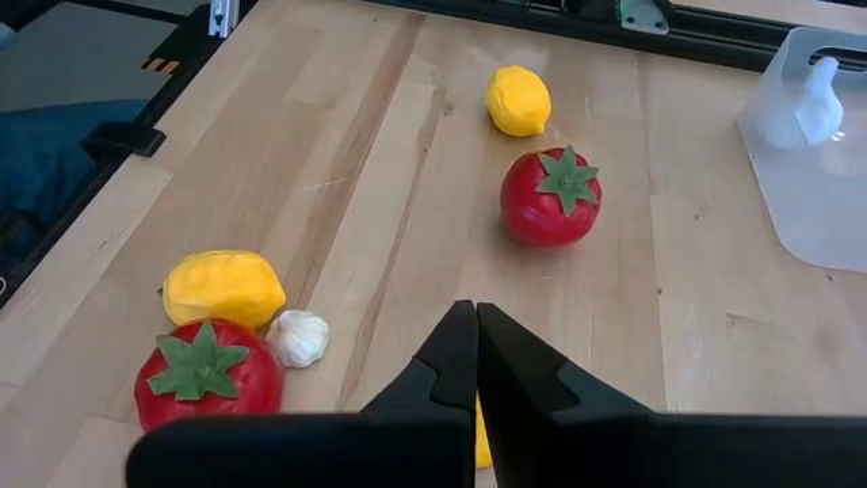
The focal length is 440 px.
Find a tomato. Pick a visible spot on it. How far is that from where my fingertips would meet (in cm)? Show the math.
Where the fingertips would meet: at (477, 320), depth ~ 10.9 cm
Tomato: at (552, 189), depth ~ 27.8 cm
Ahead = object depth - fingertip depth = 27.8 - 10.9 = 16.9 cm
Right of the fingertips ~ 6.4 cm
Down from the fingertips ~ -5.4 cm
Straight-line distance = sqrt(ahead**2 + right**2 + down**2) = sqrt(16.9**2 + 6.4**2 + (-5.4)**2) = 18.9 cm
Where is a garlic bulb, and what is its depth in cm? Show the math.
Position in the image: (300, 327)
Edge pixels: (284, 312), (315, 359)
Size in the image = sqrt((315 - 284)**2 + (359 - 312)**2) = 56 px
Actual size ~ 3.4 cm
Depth = focal length * actual size / size in the image = 440 * 3.4 / 56 = 26.7 cm
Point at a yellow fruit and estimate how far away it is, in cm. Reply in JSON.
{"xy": [221, 285], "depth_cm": 24.7}
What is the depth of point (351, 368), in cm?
26.8
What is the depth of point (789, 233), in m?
0.348
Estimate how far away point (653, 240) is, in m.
0.336
